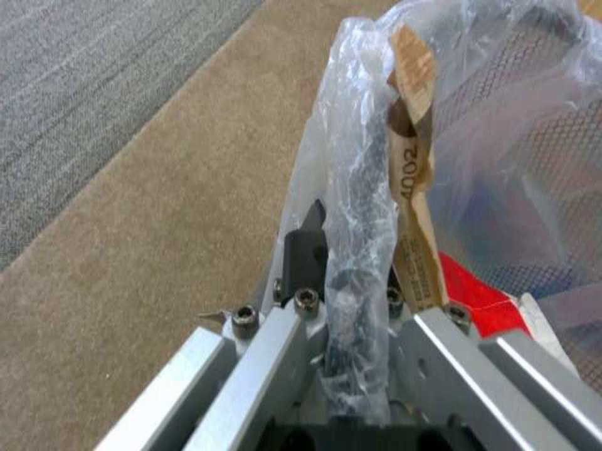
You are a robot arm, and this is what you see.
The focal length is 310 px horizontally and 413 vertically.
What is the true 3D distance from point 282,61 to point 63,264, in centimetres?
About 44.9cm.
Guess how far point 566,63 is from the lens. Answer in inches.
About 5.5in.
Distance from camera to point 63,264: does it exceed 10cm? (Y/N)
Y.
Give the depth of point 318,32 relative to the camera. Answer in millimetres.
About 679mm.
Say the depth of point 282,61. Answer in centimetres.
About 60.7cm.
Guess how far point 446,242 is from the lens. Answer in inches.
About 8.3in.
